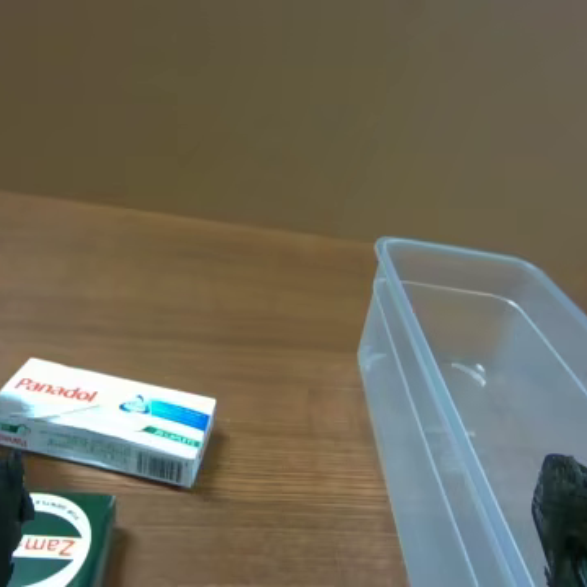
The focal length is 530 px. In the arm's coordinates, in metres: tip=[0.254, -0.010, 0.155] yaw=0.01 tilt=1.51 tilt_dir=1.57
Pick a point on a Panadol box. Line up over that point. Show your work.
Panadol box: pixel (121, 424)
Spot straight below the gripper: below the picture
Error right in the picture ≈ -0.064 m
Error up in the picture ≈ 0.148 m
Picture right, in the arm's axes = (cos(yaw), sin(yaw)) = (cos(0.01), sin(0.01)) = (1.000, 0.010)
Picture up, in the arm's axes = (-sin(yaw), cos(yaw)) = (-0.010, 1.000)
Move = error right × picture right + error up × picture up = -0.064 × (1.000, 0.010) + 0.148 × (-0.010, 1.000) = (-0.065, 0.147) m
Target = tip + move = (0.254, -0.010) + (-0.065, 0.147) = (0.189, 0.137) m
Distance to move = √((-0.065)² + 0.147²) = 0.161 m
Lined up before the move (within 0.02 m)? 0.161 ≥ 0.02, so no
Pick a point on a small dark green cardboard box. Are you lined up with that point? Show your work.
Small dark green cardboard box: pixel (66, 540)
Spot straight below the gripper: below the picture
Error right in the picture ≈ -0.068 m
Error up in the picture ≈ 0.078 m
Picture right, in the arm's axes = (cos(yaw), sin(yaw)) = (cos(0.01), sin(0.01)) = (1.000, 0.010)
Picture up, in the arm's axes = (-sin(yaw), cos(yaw)) = (-0.010, 1.000)
Move = error right × picture right + error up × picture up = -0.068 × (1.000, 0.010) + 0.078 × (-0.010, 1.000) = (-0.069, 0.077) m
Target = tip + move = (0.254, -0.010) + (-0.069, 0.077) = (0.185, 0.067) m
Distance to move = √((-0.069)² + 0.077²) = 0.103 m
Lined up (within 0.02 m)? 0.103 ≥ 0.02, so no
